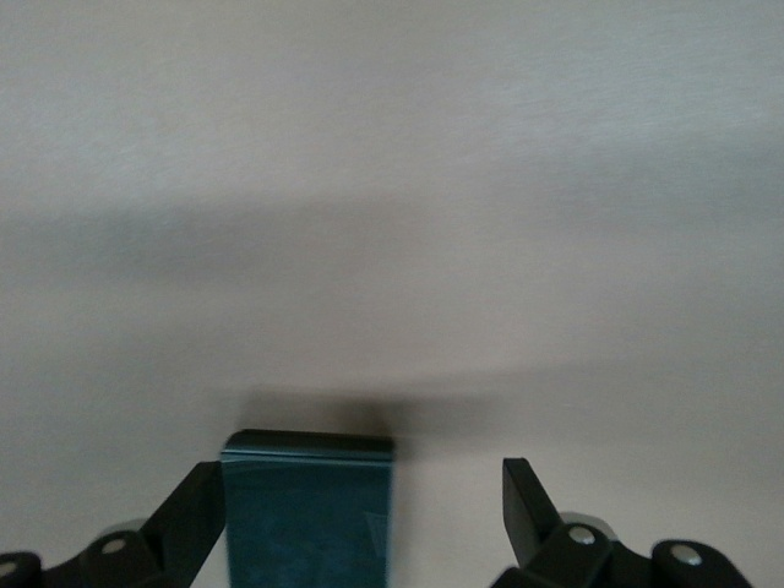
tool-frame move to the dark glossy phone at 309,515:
left 2 centimetres, down 3 centimetres, forward 3 centimetres
